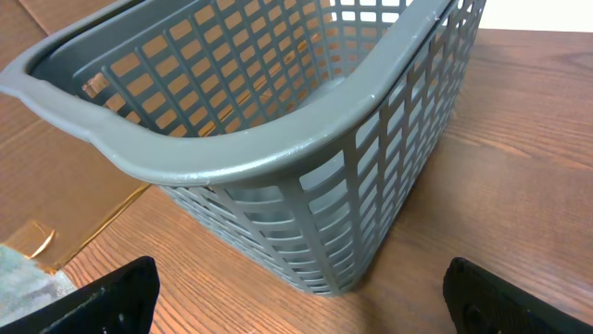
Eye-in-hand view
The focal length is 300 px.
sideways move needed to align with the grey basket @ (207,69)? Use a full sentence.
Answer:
The left-right offset of the grey basket @ (207,69) with respect to the end effector is 0.114 m to the left.
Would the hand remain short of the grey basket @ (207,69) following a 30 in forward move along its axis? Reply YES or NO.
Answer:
NO
